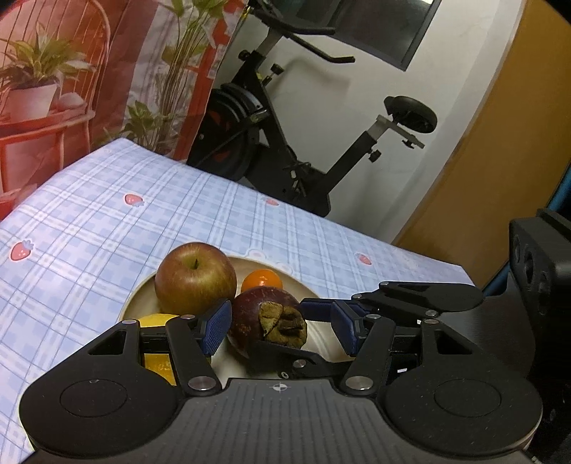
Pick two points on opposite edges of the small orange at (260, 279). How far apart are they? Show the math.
Actual span ≈ 3.3 cm
Endpoints: (243, 281), (280, 278)
Span in the image = √((280 − 243)² + (281 − 278)²) = 37 px
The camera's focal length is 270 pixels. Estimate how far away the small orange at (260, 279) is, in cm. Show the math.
Depth = focal length × actual span ÷ span in the image = 270 × 3.3 ÷ 37 = 24.1 cm
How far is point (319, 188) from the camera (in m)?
1.062
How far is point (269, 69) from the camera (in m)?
1.072
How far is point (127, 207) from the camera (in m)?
0.276
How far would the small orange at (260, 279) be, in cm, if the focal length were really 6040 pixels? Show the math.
Depth = focal length × actual span ÷ span in the image = 6040 × 3.3 ÷ 37 = 538.7 cm
